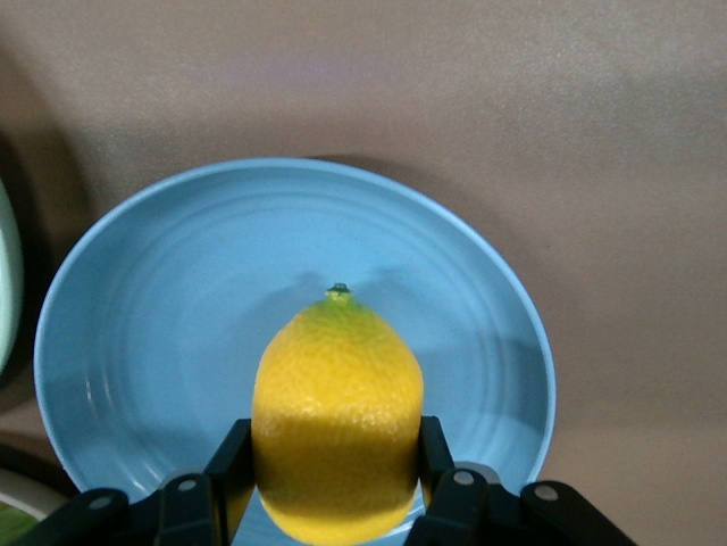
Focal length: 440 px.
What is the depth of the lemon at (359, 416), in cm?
14.3
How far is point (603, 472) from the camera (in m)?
0.207
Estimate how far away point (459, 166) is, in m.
0.162
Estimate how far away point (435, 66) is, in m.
0.151
